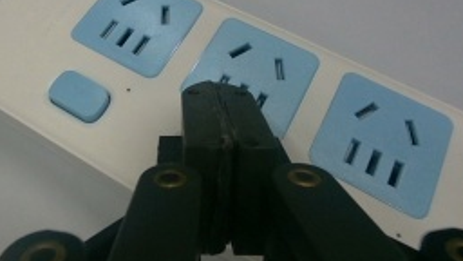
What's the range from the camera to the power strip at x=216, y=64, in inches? 4.9in
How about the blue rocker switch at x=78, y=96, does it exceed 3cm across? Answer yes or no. No
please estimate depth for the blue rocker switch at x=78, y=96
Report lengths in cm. 11.8cm
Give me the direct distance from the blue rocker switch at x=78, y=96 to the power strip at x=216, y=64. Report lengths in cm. 4.4cm
